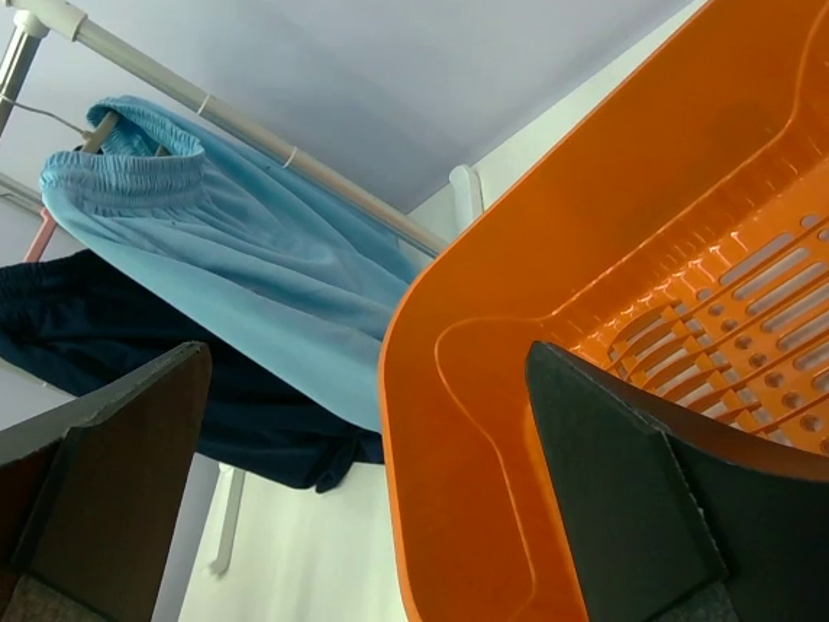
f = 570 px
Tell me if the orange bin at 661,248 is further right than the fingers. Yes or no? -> Yes.
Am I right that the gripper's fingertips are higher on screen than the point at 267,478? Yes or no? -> Yes.
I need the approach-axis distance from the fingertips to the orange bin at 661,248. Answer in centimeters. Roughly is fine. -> 20 cm.
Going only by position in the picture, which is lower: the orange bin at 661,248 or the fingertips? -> The fingertips.
